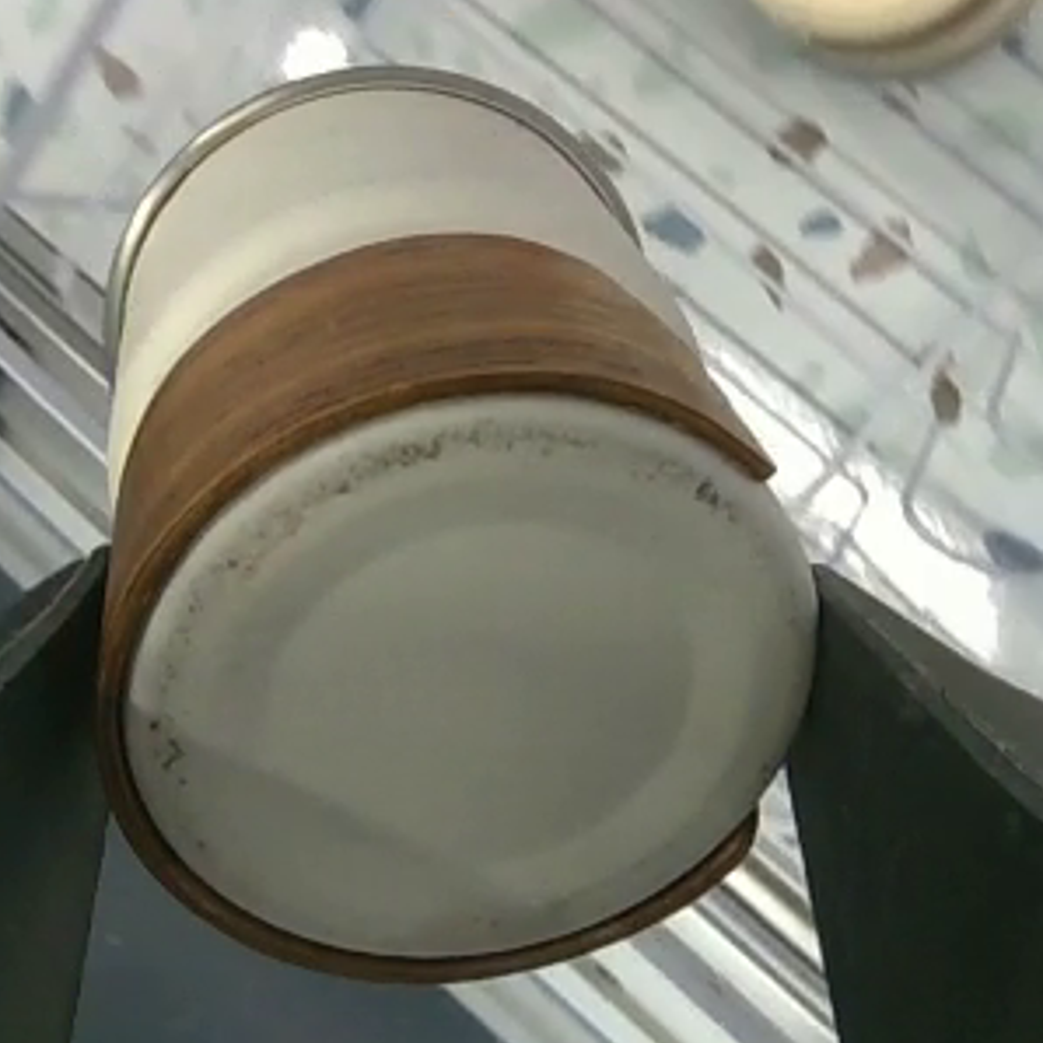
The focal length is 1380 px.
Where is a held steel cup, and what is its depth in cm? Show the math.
Location: (442, 621)
Endpoints: (114, 517), (796, 535)
Apparent size = sqrt((796 - 114)^2 + (535 - 517)^2) = 682 px
Actual size ≈ 6.0 cm
Depth = focal length * actual size / apparent size = 1380 * 6.0 / 682 = 12.1 cm
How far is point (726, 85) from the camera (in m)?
0.396
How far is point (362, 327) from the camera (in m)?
0.118
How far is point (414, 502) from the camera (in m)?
0.110
